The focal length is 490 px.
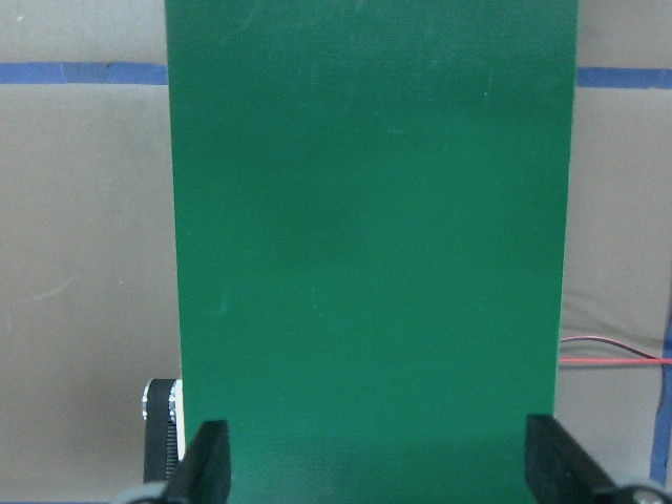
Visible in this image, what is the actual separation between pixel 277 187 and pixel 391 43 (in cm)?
6.6

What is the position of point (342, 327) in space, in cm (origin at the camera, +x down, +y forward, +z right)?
(2.9, 19.0, 0.2)

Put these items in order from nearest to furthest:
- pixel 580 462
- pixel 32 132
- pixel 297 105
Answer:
pixel 580 462 → pixel 297 105 → pixel 32 132

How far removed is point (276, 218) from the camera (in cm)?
18.3

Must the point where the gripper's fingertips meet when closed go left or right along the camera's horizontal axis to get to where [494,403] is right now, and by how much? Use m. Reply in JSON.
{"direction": "right", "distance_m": 0.051}

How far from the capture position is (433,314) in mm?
190

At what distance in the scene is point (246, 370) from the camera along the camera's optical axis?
0.628 ft

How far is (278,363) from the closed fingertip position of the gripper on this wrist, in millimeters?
49

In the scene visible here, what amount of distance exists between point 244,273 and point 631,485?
0.442ft

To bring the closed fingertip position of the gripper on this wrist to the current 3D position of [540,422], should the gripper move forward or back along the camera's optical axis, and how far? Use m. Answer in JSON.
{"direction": "back", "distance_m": 0.022}

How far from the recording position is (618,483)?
0.283 metres

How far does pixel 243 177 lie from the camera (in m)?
0.181

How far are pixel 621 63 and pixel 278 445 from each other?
248mm

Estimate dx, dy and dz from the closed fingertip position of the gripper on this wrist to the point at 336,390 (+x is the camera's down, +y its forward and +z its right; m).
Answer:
(-0.003, 0.033, -0.012)

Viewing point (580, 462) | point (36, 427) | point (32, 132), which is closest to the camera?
point (580, 462)

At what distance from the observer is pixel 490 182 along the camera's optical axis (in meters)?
0.183

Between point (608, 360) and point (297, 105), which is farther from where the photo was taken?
point (608, 360)

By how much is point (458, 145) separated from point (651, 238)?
0.497 feet

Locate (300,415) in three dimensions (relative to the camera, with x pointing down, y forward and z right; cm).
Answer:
(6.5, 19.5, -1.5)

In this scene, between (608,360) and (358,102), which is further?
(608,360)

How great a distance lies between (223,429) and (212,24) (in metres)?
0.136

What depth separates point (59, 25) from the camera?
24.0 centimetres

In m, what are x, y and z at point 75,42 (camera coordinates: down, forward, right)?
(-0.104, 0.242, -0.131)

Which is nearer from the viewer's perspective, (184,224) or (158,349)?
(184,224)

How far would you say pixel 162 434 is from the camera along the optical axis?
21.8 centimetres

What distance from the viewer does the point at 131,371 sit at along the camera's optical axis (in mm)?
266

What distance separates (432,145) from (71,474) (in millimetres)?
264
